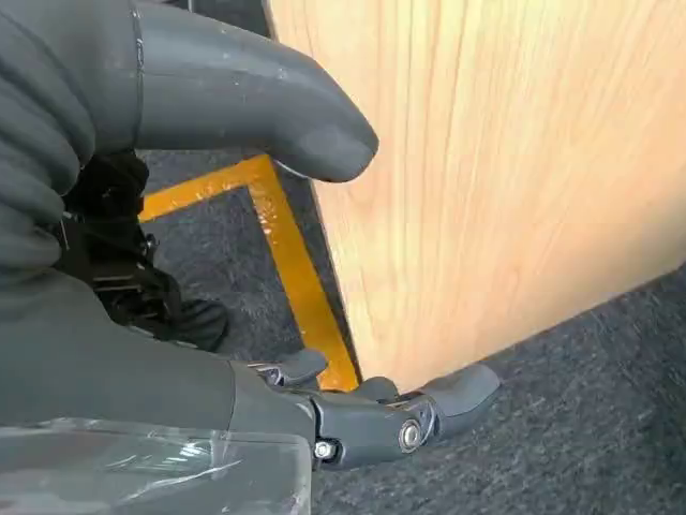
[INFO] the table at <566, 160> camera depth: 34cm
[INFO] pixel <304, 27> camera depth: 18cm
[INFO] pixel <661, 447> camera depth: 62cm
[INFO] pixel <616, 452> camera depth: 62cm
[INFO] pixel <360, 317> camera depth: 42cm
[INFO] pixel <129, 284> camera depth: 35cm
